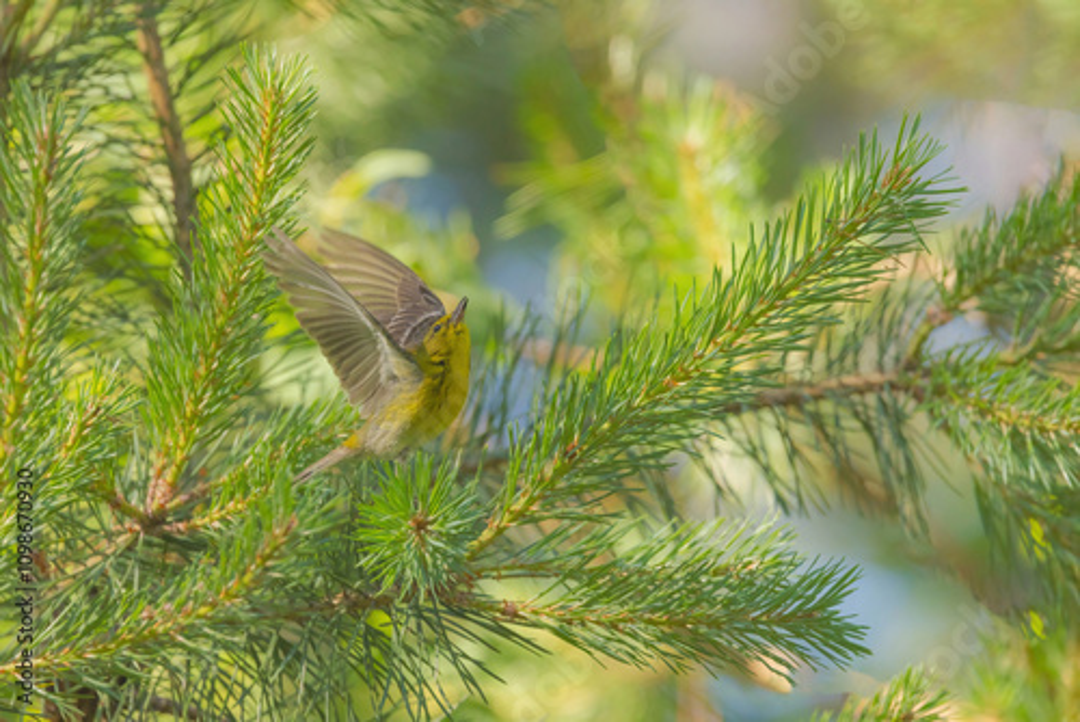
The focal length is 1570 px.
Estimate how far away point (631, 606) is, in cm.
59.3
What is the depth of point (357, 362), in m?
0.708
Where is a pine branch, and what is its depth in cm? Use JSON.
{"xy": [720, 336], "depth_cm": 60.4}
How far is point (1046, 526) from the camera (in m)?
0.713
